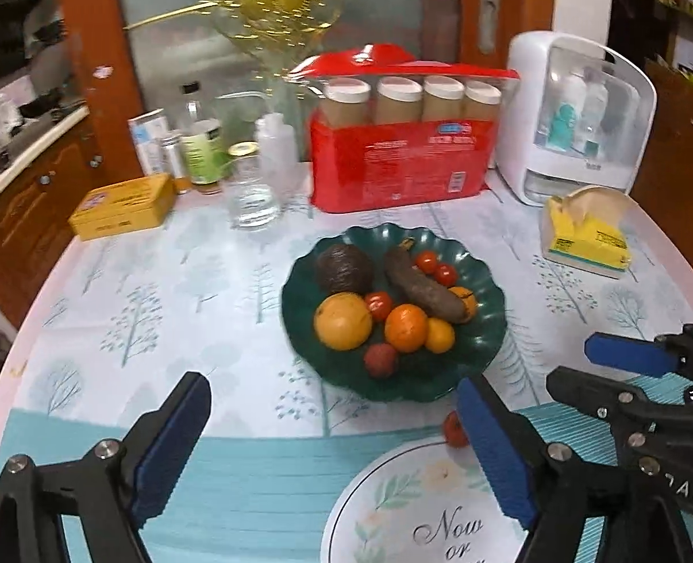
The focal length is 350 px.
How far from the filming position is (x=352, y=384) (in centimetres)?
30.1

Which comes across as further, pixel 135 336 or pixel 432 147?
pixel 432 147

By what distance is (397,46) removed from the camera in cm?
37.6

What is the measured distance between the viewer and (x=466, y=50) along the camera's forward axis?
0.517m

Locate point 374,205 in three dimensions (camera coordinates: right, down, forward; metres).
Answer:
(0.041, -0.111, 0.509)

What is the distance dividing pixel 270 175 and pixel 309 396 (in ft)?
0.996

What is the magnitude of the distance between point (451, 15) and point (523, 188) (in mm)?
339

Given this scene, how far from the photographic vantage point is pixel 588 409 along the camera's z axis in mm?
123

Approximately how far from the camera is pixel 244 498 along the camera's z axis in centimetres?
24.4

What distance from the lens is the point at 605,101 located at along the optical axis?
1.481ft

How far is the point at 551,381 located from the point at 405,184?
389 millimetres

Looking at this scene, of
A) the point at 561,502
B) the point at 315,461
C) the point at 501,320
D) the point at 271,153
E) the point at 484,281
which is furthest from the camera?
the point at 271,153

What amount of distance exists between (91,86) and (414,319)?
685 millimetres

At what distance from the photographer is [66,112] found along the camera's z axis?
1254 millimetres

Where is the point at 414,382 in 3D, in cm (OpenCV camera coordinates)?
(6.3, 9.3, 31.2)

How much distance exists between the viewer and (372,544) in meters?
0.219

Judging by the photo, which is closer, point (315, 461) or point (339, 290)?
point (315, 461)

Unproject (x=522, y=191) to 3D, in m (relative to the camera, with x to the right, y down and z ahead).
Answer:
(0.288, -0.146, 0.513)

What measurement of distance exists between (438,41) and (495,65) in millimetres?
118

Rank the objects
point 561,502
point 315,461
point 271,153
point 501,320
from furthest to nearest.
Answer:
1. point 271,153
2. point 501,320
3. point 315,461
4. point 561,502

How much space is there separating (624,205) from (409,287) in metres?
0.354

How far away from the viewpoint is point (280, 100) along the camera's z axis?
1.934 ft
